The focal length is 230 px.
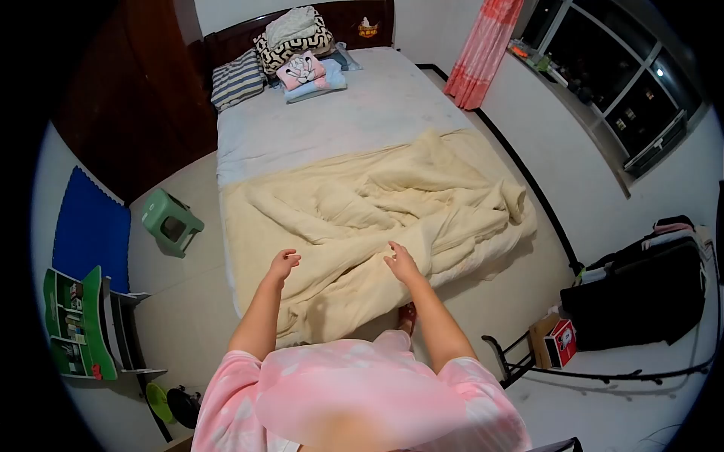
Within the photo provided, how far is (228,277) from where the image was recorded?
982 millimetres

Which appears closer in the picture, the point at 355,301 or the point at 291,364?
the point at 291,364

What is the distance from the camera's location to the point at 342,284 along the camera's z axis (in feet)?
3.170

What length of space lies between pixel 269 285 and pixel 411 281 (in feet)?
1.145

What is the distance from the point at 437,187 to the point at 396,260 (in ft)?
2.324

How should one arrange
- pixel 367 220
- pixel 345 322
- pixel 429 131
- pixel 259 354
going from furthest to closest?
pixel 429 131 > pixel 367 220 > pixel 345 322 > pixel 259 354

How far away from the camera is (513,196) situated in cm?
106.5

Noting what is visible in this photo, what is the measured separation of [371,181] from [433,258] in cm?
49.0

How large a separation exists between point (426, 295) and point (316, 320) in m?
0.571

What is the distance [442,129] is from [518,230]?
0.841 m

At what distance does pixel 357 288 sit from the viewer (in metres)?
0.956

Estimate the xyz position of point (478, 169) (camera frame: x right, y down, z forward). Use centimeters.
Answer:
(58.3, -39.5, 129.8)

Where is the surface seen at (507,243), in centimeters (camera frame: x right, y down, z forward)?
(73.3, 6.0, 122.4)

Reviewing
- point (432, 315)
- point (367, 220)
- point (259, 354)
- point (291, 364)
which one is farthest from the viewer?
point (367, 220)

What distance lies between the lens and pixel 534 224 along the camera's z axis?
4.232 feet

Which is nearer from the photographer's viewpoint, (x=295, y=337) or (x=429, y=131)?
(x=295, y=337)

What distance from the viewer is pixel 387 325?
151.8cm

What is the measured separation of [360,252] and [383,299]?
22.9cm

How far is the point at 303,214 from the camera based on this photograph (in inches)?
41.87

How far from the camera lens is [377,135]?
1.368 m

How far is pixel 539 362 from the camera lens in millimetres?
1120

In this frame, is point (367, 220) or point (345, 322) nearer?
point (345, 322)

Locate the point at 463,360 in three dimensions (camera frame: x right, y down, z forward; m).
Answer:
(0.146, 0.233, 0.360)
